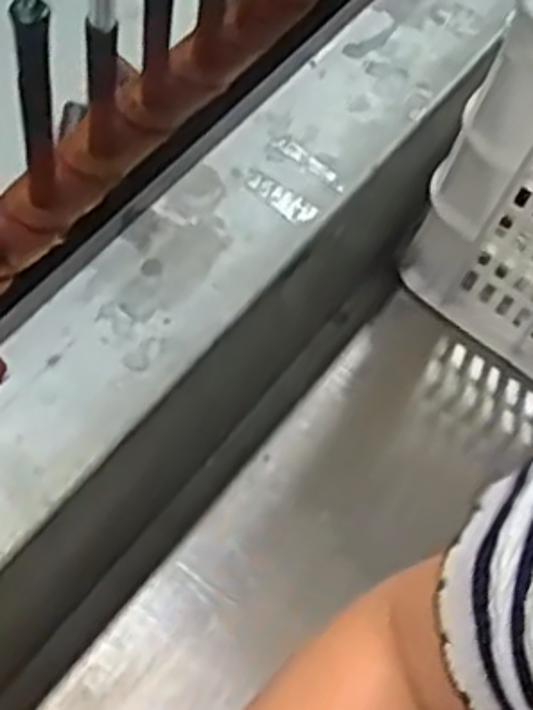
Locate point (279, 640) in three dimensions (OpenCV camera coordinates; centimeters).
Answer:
(0.9, 20.1, 69.8)

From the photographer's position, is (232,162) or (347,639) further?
(232,162)

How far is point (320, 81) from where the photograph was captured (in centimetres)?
72.3

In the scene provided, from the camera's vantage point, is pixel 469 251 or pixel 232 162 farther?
pixel 469 251

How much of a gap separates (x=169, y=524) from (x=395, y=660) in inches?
15.29

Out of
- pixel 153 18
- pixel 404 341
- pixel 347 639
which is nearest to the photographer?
pixel 347 639

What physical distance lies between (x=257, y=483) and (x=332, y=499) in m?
0.058

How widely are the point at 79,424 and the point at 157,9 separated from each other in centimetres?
24.8

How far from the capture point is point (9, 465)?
52.8cm

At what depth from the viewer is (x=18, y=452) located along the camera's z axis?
0.531 meters

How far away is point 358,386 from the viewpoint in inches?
31.69

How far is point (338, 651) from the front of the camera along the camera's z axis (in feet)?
1.232

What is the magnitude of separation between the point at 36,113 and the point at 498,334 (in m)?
0.446

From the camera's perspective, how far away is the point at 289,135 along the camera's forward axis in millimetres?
686

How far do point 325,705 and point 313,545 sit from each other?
1.212 feet

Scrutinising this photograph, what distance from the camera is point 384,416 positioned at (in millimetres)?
789

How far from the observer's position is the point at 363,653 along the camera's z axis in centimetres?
37.3

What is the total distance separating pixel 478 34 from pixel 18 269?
1.310ft

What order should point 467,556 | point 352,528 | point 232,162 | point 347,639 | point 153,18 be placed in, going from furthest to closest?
point 352,528
point 232,162
point 153,18
point 347,639
point 467,556

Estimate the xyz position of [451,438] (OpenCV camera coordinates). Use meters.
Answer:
(0.143, 0.065, 0.787)

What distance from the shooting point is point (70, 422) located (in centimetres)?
54.6

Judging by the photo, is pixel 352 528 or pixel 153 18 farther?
pixel 352 528

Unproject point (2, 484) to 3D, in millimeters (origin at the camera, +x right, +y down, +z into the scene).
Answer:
(-140, 69, 523)
